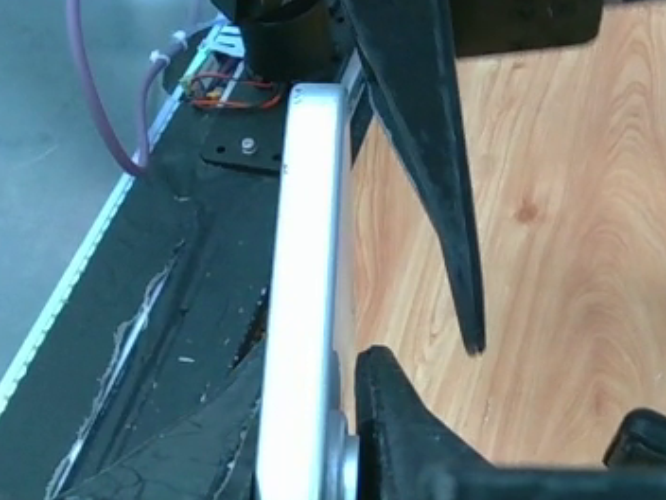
the point at (224, 205) distance to camera - 52.3 cm
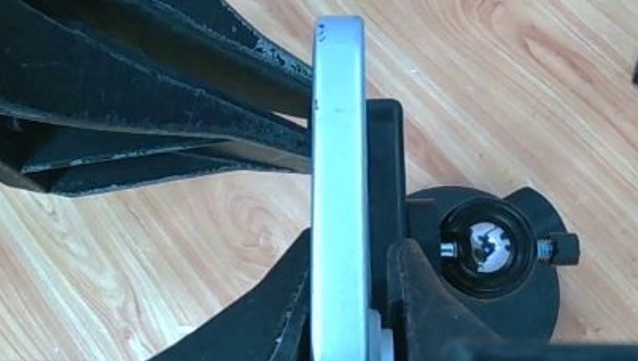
the point at (218, 156) distance to camera - 17.7 cm
